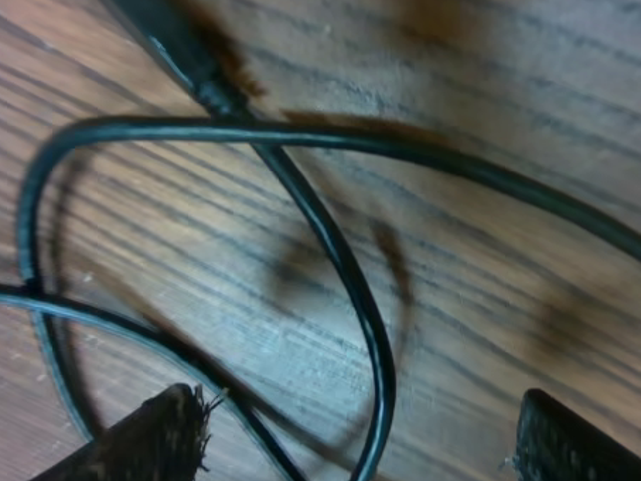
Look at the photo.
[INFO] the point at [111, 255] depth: 12.5 centimetres.
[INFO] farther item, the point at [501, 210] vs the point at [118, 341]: The point at [118, 341].
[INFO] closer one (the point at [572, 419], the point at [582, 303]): The point at [572, 419].
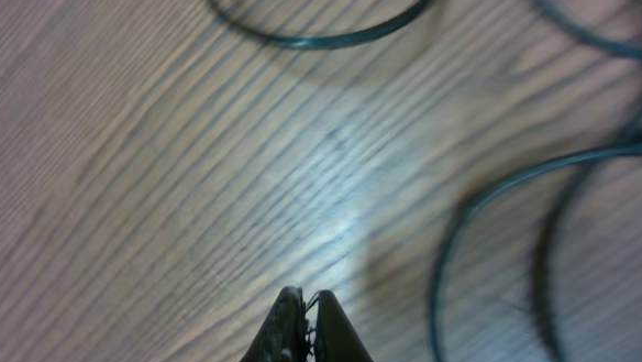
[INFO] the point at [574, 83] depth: 15.1 centimetres.
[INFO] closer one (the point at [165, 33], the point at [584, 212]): The point at [584, 212].
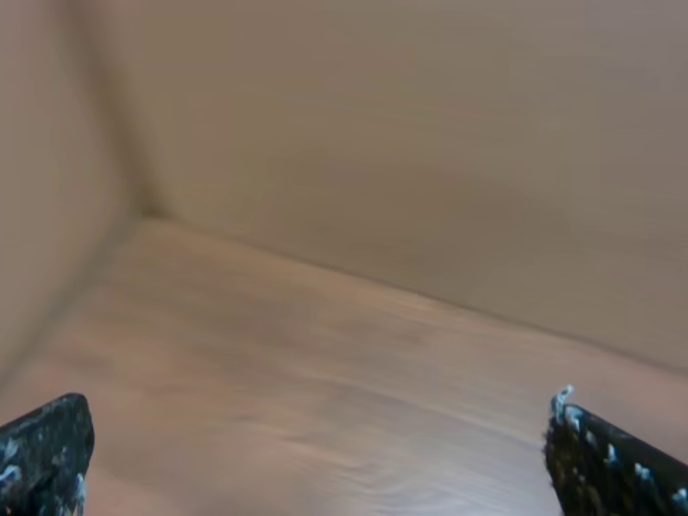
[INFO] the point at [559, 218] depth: 52.1 centimetres.
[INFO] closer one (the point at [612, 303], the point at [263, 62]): The point at [263, 62].
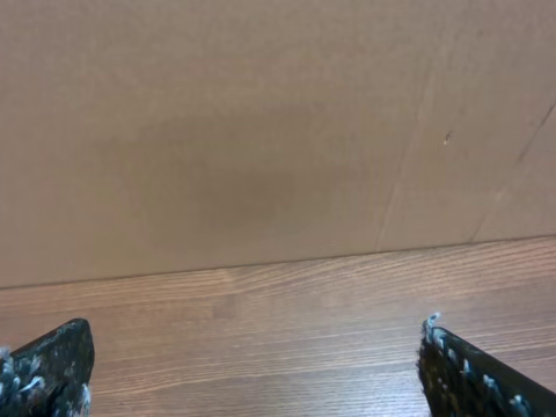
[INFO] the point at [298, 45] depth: 31.7 centimetres.
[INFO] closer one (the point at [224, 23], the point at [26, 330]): The point at [224, 23].
